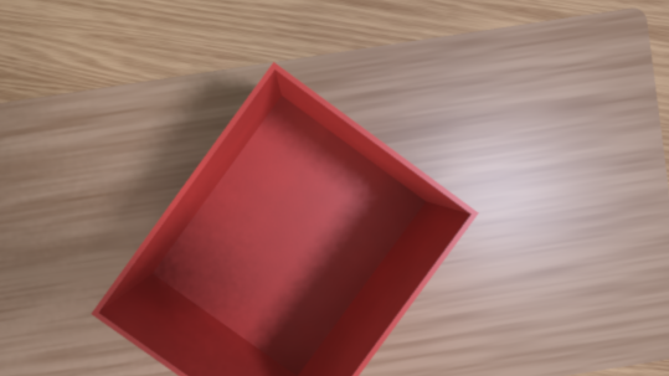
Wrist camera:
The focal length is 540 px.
**Question:** I need to know which of the bin at (284, 255) and the surface at (191, 371) is farther from the camera. Answer in a sentence.
**Answer:** Looking at the bin at (284, 255) and the surface at (191, 371), the one further back is the bin at (284, 255).

**Question:** Can you tell me whether the surface at (612, 269) or the surface at (163, 226) is closer to the camera? Answer in a sentence.
**Answer:** Between the surface at (612, 269) and the surface at (163, 226), the one that comes first in depth is the surface at (163, 226).

**Question:** I'd like the distance from the camera to the surface at (194, 154). Round it. Answer in a sentence.
**Answer:** The image puts the surface at (194, 154) at a depth of 0.30 m.

**Question:** The surface at (345, 305) is how far from the camera? Round it. Answer in a sentence.
**Answer:** The surface at (345, 305) is at a depth of 0.31 m.

**Question:** Determine the distance from the surface at (298, 356) to the bin at (284, 255). Round it. Answer in a sentence.
**Answer:** The actual distance between the surface at (298, 356) and the bin at (284, 255) is close to 0.06 m.

